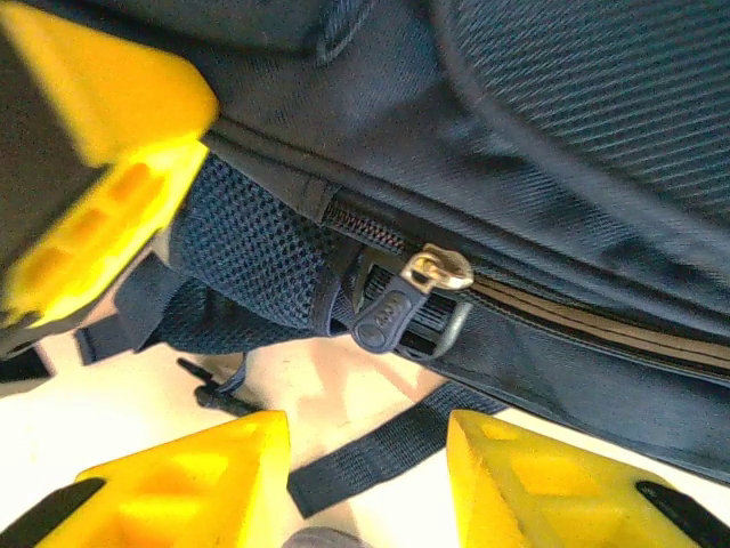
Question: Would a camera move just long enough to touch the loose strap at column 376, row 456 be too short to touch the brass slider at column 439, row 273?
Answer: no

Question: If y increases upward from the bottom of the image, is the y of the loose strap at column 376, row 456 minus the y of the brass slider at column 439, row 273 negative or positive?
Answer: negative

